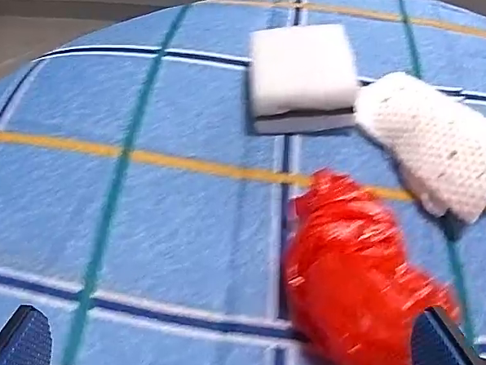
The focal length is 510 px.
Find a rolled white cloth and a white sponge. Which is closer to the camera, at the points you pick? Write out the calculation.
Rolled white cloth: at (450, 148), depth ≈ 21.7 cm
White sponge: at (303, 78), depth ≈ 24.4 cm
Depths: 21.7 < 24.4
Closer: rolled white cloth
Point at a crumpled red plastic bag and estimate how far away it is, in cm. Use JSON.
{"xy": [348, 287], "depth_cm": 16.0}
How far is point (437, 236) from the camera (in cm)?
21.8
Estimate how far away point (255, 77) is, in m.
0.249
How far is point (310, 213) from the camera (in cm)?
19.2
